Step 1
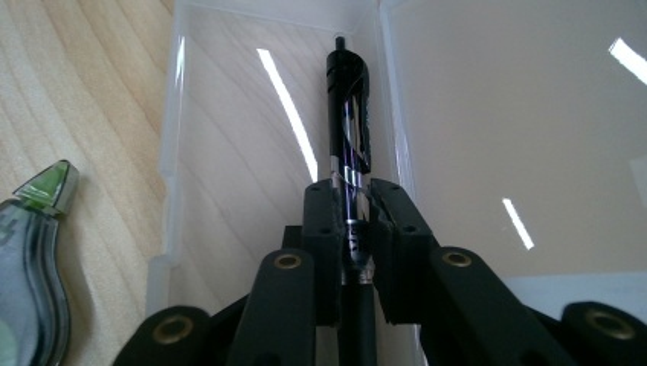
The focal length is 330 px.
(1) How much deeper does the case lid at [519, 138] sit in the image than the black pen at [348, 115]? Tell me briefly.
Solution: 6.0 cm farther.
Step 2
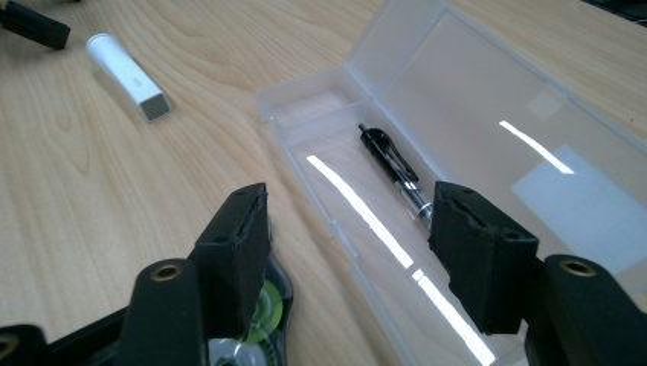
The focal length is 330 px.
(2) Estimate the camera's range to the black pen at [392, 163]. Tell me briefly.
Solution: That's 21.2 cm.
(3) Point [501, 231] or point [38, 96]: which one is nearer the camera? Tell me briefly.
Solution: Point [501, 231] is nearer the lens.
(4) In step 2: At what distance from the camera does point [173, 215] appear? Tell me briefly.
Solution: Its depth is about 19.9 cm.
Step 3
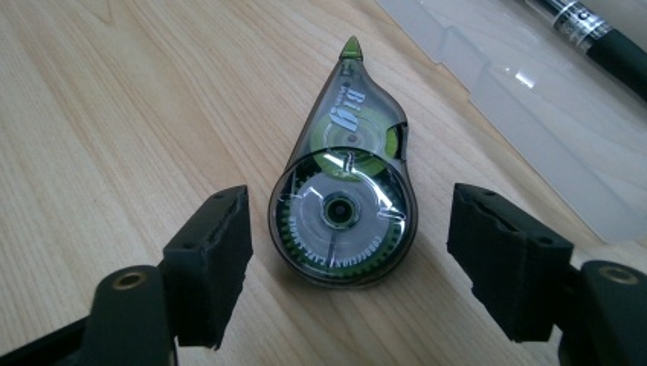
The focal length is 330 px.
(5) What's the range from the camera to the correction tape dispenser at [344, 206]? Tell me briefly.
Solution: Close to 10.9 cm.
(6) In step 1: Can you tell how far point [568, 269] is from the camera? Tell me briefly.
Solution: Somewhere near 14.4 cm.
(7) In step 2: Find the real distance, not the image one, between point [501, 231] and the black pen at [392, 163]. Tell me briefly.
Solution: approx 14.1 cm
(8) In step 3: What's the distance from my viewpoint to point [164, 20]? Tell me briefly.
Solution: Roughly 17.0 cm from the viewpoint.
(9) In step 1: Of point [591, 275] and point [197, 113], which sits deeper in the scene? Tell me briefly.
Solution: Point [591, 275].
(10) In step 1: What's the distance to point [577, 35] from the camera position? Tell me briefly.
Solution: It's 19.8 cm away.
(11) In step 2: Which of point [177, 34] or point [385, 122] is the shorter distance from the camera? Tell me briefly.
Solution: The closer one is point [385, 122].
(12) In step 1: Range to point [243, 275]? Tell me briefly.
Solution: Looks like 10.4 cm.
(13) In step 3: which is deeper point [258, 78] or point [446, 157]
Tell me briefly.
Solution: Looks like point [258, 78].
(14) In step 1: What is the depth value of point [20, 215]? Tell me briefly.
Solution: Point [20, 215] sits about 8.0 cm away.
